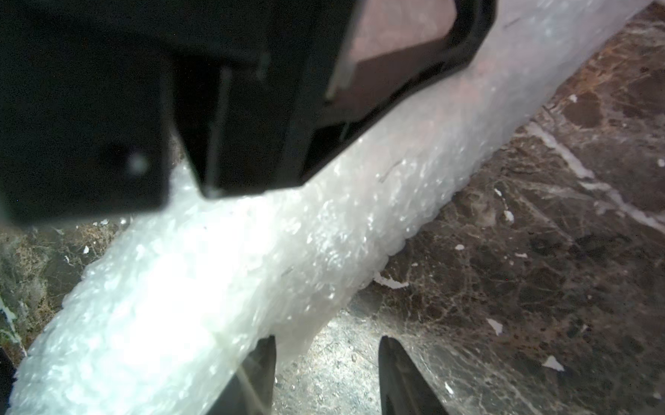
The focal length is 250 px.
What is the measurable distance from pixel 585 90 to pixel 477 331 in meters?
0.13

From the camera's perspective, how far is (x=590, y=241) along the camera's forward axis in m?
0.13

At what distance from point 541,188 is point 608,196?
0.089ft

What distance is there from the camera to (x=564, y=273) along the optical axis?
128mm

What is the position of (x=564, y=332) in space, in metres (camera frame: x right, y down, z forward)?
(0.113, 0.057, 0.126)

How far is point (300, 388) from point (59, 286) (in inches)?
9.33

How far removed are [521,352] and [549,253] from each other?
0.159 feet

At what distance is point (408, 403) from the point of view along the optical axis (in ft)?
0.21

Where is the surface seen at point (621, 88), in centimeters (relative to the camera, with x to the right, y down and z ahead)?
(14.4, -5.6, 13.0)

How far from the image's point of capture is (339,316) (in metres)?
0.15

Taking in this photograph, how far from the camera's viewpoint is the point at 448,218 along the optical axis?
5.66 inches

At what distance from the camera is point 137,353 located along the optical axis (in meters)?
0.08

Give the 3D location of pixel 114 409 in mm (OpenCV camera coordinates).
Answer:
(-77, 66, 85)

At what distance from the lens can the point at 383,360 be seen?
0.09 m

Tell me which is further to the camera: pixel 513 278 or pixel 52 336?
pixel 513 278

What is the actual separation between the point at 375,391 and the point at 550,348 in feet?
0.30

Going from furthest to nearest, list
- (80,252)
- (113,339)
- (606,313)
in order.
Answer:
(80,252), (606,313), (113,339)

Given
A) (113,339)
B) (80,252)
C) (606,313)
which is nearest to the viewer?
(113,339)

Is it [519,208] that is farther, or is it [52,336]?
[519,208]

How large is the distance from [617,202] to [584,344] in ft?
0.22

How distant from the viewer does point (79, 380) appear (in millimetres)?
87

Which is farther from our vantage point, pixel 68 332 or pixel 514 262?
pixel 514 262

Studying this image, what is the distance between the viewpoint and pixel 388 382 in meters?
0.08
